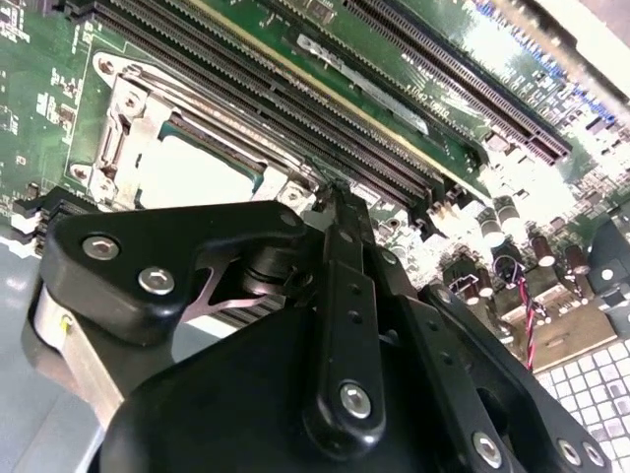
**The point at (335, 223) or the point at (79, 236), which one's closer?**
the point at (79, 236)

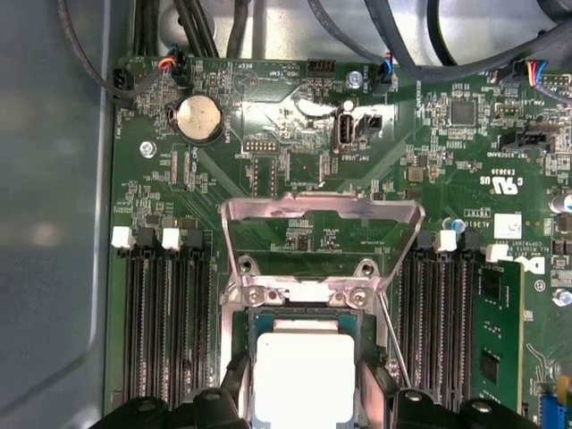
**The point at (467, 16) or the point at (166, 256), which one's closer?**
the point at (166, 256)

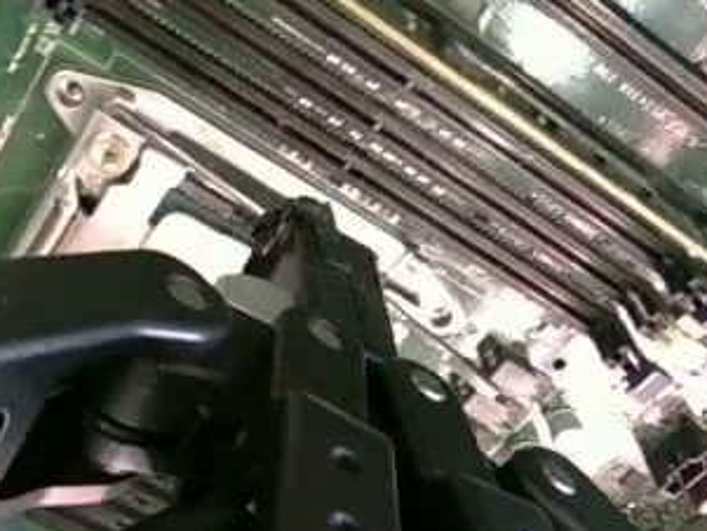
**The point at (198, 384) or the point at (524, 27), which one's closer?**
the point at (198, 384)

